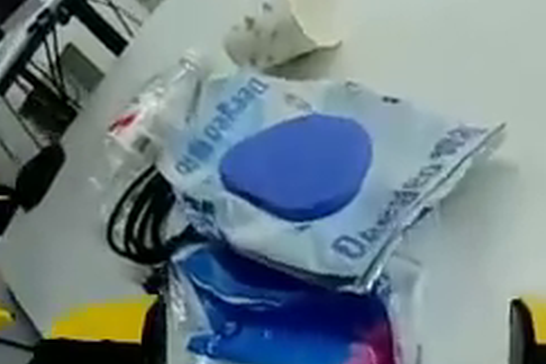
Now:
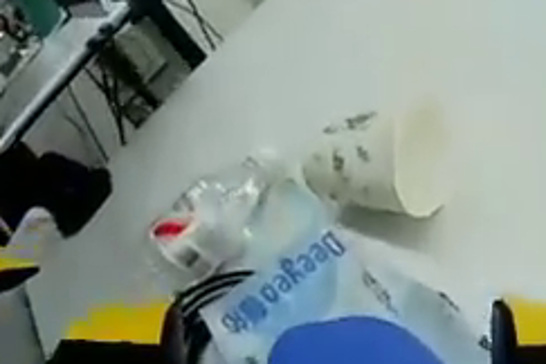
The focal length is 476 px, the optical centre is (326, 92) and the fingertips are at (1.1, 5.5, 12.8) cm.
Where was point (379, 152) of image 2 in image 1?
[280, 1]
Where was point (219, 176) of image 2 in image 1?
[159, 75]
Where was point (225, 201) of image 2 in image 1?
[166, 89]
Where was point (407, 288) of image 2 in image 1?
[322, 92]
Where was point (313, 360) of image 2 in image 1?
[255, 153]
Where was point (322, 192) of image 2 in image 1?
[243, 59]
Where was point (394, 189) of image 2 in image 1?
[297, 24]
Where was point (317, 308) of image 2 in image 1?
[252, 128]
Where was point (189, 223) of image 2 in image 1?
[138, 112]
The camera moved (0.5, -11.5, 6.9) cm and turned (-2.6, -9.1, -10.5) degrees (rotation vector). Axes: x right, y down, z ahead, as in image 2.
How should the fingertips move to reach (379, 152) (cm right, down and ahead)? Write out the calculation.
Match in image 1: (280, 1)
Lens distortion: small
With the camera's turn undone = (280, 1) rotated by (2.6, 9.1, 10.5) degrees = (375, -22)
Parallax in y = -22 - 152 = -174 px
Pixels from centre = -22 - 92 = -114 px
Depth = (focal length * move down - pixels from centre * move ahead) / parallax = (476 * (-11.5) - (-114) * 6.9) / (-174) = (-5474 - (-786.6)) / (-174) = -4687.4 / (-174) = 26.9 cm
Right of the camera = (x - centre x) * depth / focal length = (379 - 326) * 26.9 / 476 = 3.0 cm
Down from the camera = (y - centre y) * depth / focal length = (152 - 92) * 26.9 / 476 = 3.4 cm
Offset = (right, down, depth) - fingertips = (3.0, 3.4, 26.9) - (1.1, 5.5, 12.8) = (1.9, -2.1, 14.1) cm
Between the fingers? no
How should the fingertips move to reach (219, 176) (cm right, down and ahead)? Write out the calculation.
Match in image 1: (159, 75)
Lens distortion: small
With the camera's turn undone = (159, 75) rotated by (2.6, 9.1, 10.5) degrees = (247, 32)
Parallax in y = 32 - 176 = -144 px
Pixels from centre = 32 - 92 = -60 px
Depth = (focal length * move down - pixels from centre * move ahead) / parallax = (476 * (-11.5) - (-60) * 6.9) / (-144) = (-5474 - (-414)) / (-144) = -5060 / (-144) = 35.1 cm
Right of the camera ≈ -8.1 cm
Down from the camera ≈ 6.4 cm
Offset = (right, down, depth) - fingertips = (-8.1, 6.4, 35.1) - (1.1, 5.5, 12.8) = (-9.2, 0.9, 22.3) cm
Between the fingers? no
